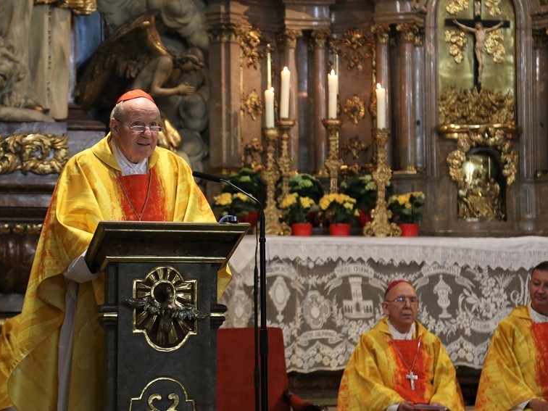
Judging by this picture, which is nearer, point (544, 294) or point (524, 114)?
point (544, 294)

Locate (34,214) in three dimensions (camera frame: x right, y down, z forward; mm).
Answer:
(-1397, 51, 12720)

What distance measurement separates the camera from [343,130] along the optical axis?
835 inches

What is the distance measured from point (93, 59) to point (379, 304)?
3.94 metres

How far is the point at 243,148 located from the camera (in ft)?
67.0

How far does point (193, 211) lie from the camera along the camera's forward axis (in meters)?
9.27

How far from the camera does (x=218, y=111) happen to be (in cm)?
2019

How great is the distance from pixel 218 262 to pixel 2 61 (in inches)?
219

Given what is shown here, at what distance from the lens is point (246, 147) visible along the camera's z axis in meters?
20.5

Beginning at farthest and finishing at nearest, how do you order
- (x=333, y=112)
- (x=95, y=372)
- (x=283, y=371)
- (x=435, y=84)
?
(x=435, y=84)
(x=333, y=112)
(x=283, y=371)
(x=95, y=372)

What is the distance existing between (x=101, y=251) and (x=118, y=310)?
284mm

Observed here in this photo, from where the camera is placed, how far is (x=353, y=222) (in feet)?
62.2

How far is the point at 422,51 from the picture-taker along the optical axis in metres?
21.1

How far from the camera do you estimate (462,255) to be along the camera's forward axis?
16.0 meters

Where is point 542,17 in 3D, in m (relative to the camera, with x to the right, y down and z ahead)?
(2.63, -1.85, 21.40)

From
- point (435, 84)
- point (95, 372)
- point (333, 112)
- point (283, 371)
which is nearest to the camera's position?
point (95, 372)

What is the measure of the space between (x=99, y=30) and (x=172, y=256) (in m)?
11.3

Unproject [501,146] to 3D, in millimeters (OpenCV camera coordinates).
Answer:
(2204, -569, 21167)

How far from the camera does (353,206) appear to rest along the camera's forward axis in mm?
18300

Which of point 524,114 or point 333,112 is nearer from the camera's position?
point 333,112

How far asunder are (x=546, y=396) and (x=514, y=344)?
0.41m

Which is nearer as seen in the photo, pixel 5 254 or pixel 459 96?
pixel 5 254

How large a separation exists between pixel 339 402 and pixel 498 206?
9426mm
